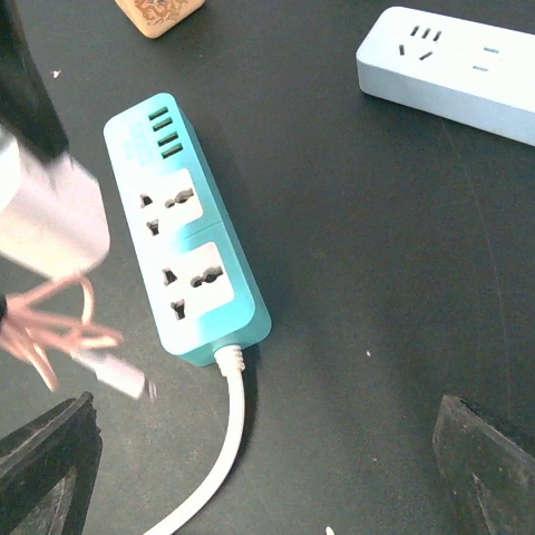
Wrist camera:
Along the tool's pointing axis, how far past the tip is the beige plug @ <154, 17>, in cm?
28.8cm
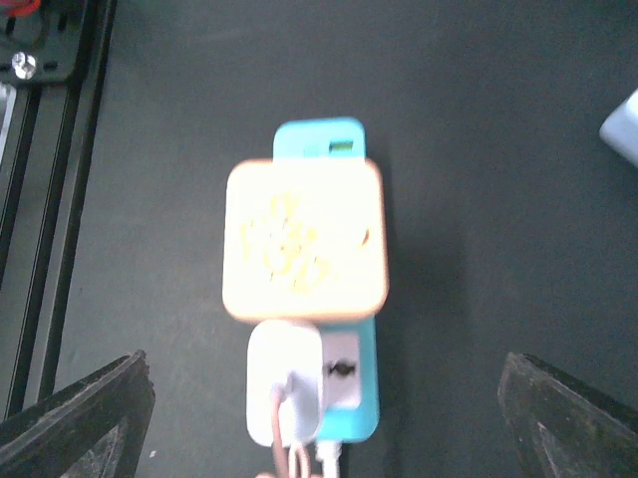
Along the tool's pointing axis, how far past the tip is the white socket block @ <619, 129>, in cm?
14.5cm
